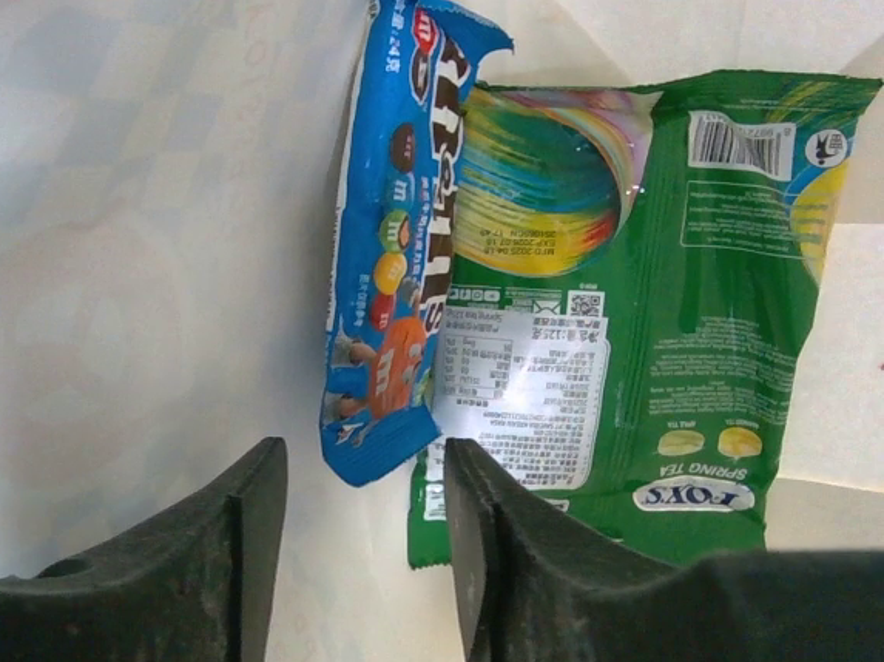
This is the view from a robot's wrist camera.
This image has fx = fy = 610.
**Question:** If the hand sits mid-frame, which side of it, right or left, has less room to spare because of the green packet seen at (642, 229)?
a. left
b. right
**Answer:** b.

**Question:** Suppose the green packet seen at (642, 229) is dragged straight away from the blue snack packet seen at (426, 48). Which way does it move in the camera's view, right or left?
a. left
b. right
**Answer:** b.

